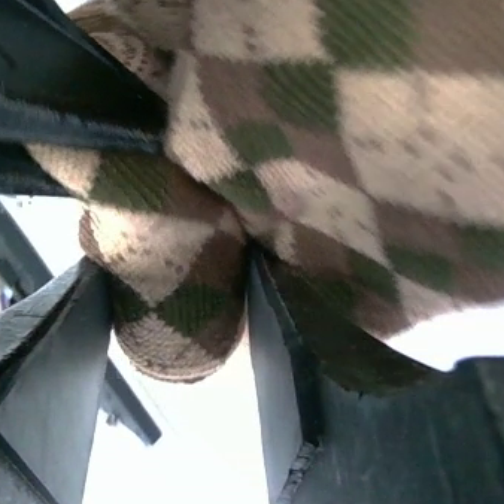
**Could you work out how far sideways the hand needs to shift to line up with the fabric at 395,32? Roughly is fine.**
Right: 0.03 metres

